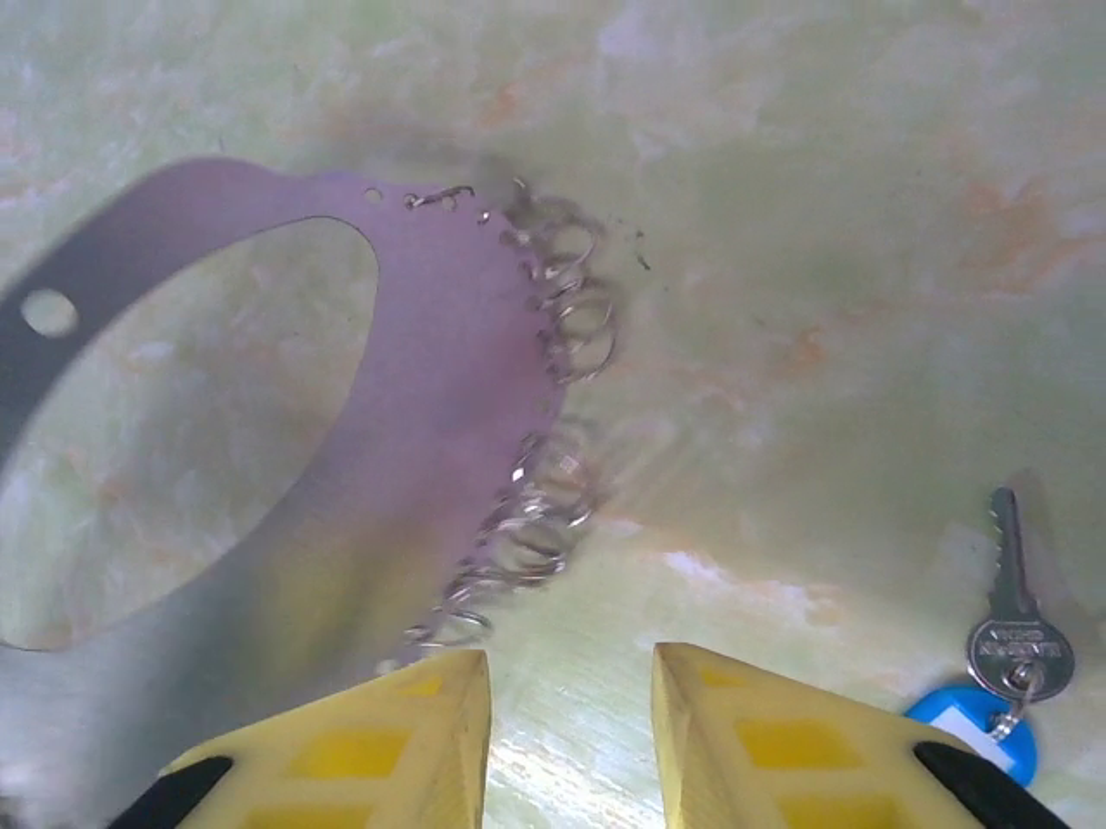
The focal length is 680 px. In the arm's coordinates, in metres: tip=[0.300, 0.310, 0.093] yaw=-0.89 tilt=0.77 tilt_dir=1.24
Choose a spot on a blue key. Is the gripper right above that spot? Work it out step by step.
Blue key: pixel (1017, 641)
Spot straight below the gripper: (717, 621)
Gap right in the picture ≈ 0.060 m
Gap up in the picture ≈ -0.002 m
Picture right, in the arm's axes = (cos(yaw), sin(yaw)) = (cos(-0.89), sin(-0.89)) = (0.629, -0.777)
Picture up, in the arm's axes = (-sin(yaw), cos(yaw)) = (0.777, 0.629)
Move = gap right × picture right + gap up × picture up = 0.060 × (0.629, -0.777) + (-0.002) × (0.777, 0.629) = (0.036, -0.048) m
New position = tip + move = (0.300, 0.310) + (0.036, -0.048) = (0.336, 0.262) m
Length of the move = √(0.036² + (-0.048)²) = 0.060 m
Lined up (within 0.02 m)? 0.060 ≥ 0.02, so no
